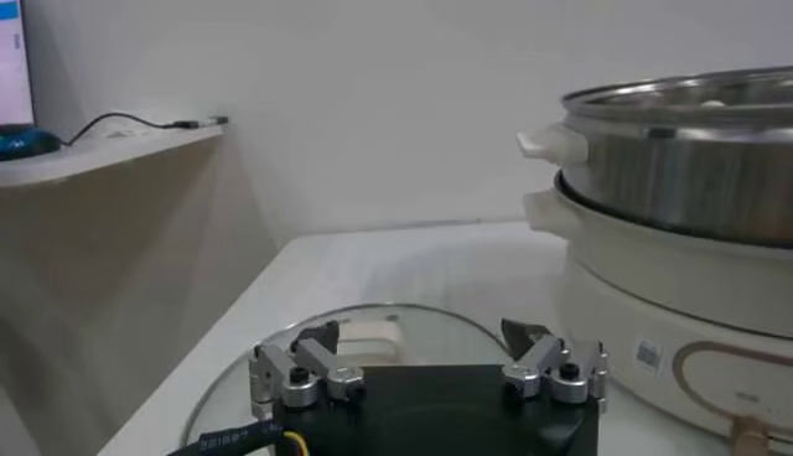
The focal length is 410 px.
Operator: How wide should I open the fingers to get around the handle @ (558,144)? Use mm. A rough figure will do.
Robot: 44 mm
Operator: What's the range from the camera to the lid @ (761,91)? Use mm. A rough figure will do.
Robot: 386 mm
